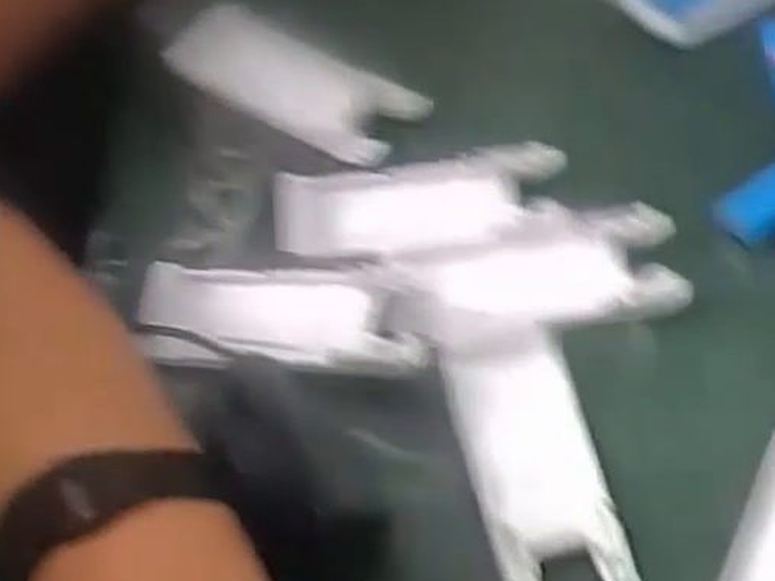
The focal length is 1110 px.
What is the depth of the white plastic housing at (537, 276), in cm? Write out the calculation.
Endpoints: (383, 280), (672, 220)
Physical size: about 10.9 cm
Apparent size = sqrt((672 - 383)^2 + (280 - 220)^2) = 295 px
Distance = focal length * physical size / apparent size = 1110 * 10.9 / 295 = 41.0 cm
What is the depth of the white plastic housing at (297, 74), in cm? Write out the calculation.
Endpoints: (170, 40), (389, 152)
Physical size: about 10.5 cm
Apparent size = sqrt((389 - 170)^2 + (152 - 40)^2) = 246 px
Distance = focal length * physical size / apparent size = 1110 * 10.5 / 246 = 47.4 cm
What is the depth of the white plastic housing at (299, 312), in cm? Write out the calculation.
Endpoints: (137, 330), (424, 345)
Physical size: about 10.4 cm
Apparent size = sqrt((424 - 137)^2 + (345 - 330)^2) = 287 px
Distance = focal length * physical size / apparent size = 1110 * 10.4 / 287 = 40.2 cm
